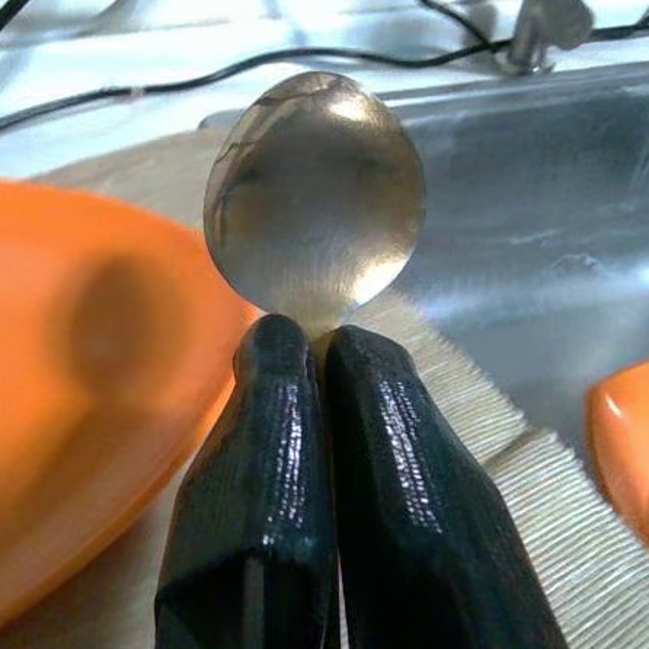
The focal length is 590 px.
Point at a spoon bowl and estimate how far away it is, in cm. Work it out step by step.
Position in the image: (315, 207)
Opposite edges: (253, 302), (378, 100)
Size in pixels = √((378 - 253)² + (302 - 100)²) = 238 px
Actual size ≈ 4.6 cm
Distance = focal length × actual size / size in pixels = 590 × 4.6 / 238 = 11.4 cm
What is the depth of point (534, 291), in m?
0.51
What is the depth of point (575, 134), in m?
0.45
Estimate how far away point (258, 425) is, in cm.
6.8
